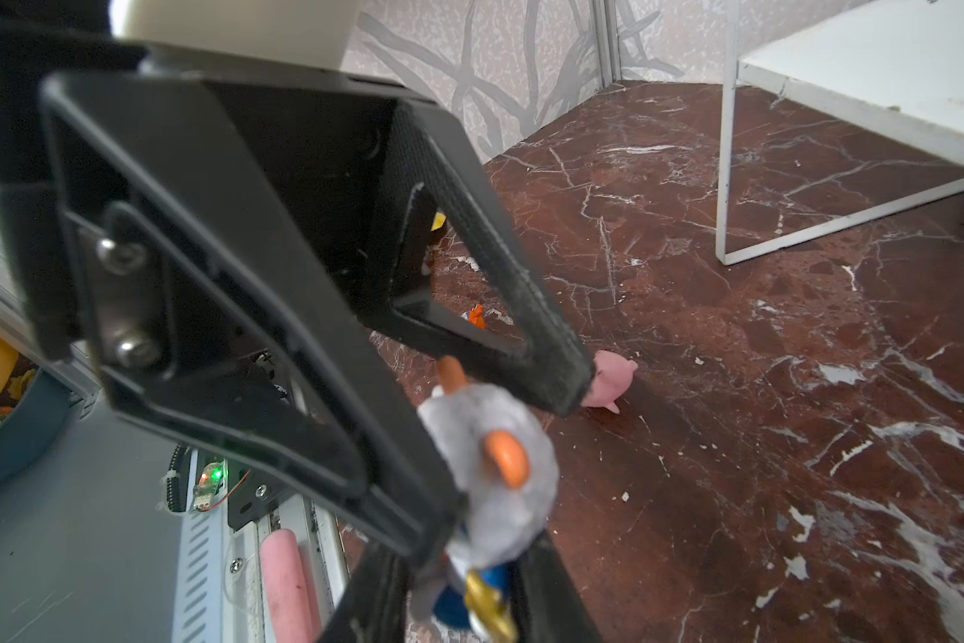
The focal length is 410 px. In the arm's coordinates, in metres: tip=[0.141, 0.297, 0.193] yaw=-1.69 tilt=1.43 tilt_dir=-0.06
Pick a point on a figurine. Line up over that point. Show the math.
Figurine: pixel (485, 471)
Spot straight below the gripper: (449, 517)
Gap right in the picture ≈ 0.017 m
Gap up in the picture ≈ -0.009 m (as if seen from straight overhead; perspective puts the point's pixel above the landing spot)
Picture right, in the arm's axes = (cos(yaw), sin(yaw)) = (cos(-1.69), sin(-1.69)) = (-0.119, -0.993)
Picture up, in the arm's axes = (-sin(yaw), cos(yaw)) = (0.993, -0.119)
Move = gap right × picture right + gap up × picture up = 0.017 × (-0.119, -0.993) + (-0.009) × (0.993, -0.119) = (-0.011, -0.016) m
Goal = tip + move = (0.141, 0.297) + (-0.011, -0.016) = (0.130, 0.281) m
Length of the move = √((-0.011)² + (-0.016)²) = 0.019 m
Lined up before moving (within 0.02 m)? 0.019 < 0.02, so yes
